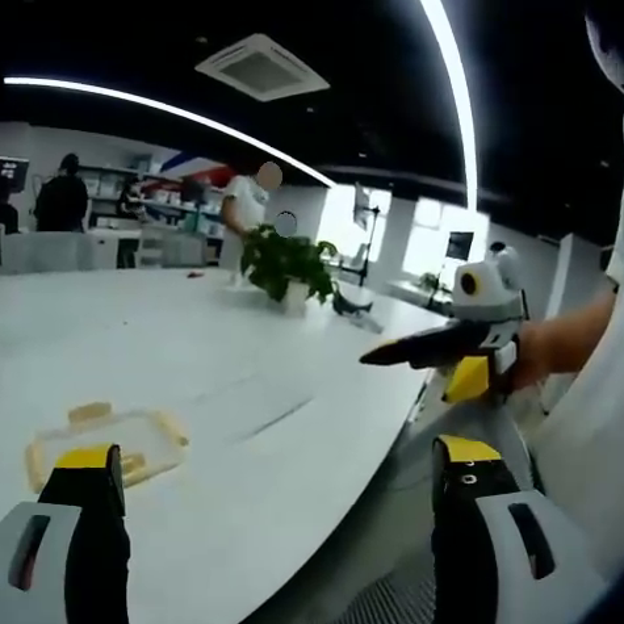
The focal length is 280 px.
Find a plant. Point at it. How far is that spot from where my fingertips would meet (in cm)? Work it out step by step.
Where the fingertips would meet: pixel (272, 424), depth ≈ 12.4 cm
Plant: pixel (275, 259), depth ≈ 91.0 cm
Forward = object depth − fingertip depth = 91.0 − 12.4 = 78.6 cm
Right of the fingertips ≈ -0.6 cm
Down from the fingertips ≈ -23.9 cm
Distance = √(forward² + right² + down²) = √(78.6² + (-0.6)² + (-23.9)²) = 82.2 cm
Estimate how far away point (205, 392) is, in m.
0.43
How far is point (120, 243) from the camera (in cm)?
265.8
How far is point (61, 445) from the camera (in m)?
0.23
